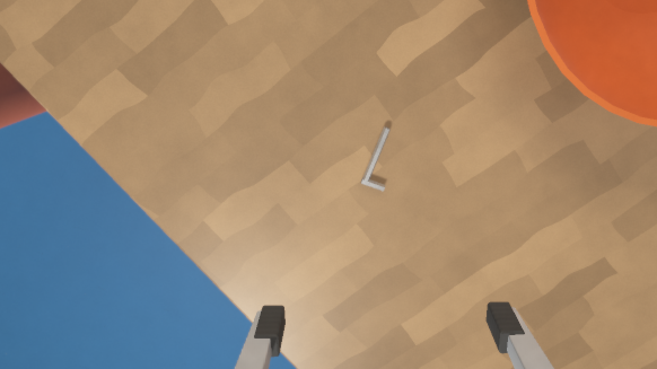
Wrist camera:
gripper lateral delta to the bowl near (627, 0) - Right: 133 mm.
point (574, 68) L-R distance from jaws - Right: 93 mm.
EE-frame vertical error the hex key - Up: 8 mm.
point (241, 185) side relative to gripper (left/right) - Left.
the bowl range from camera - 266 mm.
